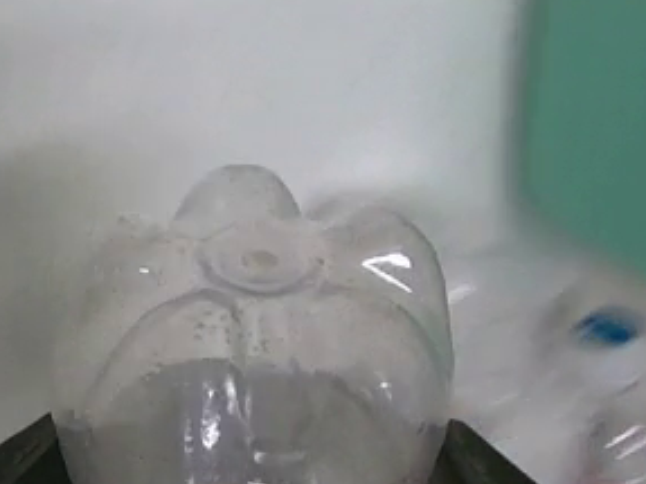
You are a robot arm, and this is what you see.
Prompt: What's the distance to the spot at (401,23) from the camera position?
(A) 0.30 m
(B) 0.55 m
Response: (A) 0.30 m

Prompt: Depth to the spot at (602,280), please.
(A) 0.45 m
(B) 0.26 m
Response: (A) 0.45 m

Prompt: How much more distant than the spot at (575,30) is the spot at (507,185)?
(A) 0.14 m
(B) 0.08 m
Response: (B) 0.08 m

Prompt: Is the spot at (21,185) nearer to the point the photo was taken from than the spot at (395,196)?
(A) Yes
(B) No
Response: (A) Yes

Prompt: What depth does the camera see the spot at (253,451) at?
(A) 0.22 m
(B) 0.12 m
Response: (B) 0.12 m

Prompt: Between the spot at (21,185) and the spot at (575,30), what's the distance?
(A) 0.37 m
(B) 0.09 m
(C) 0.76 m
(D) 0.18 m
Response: (D) 0.18 m

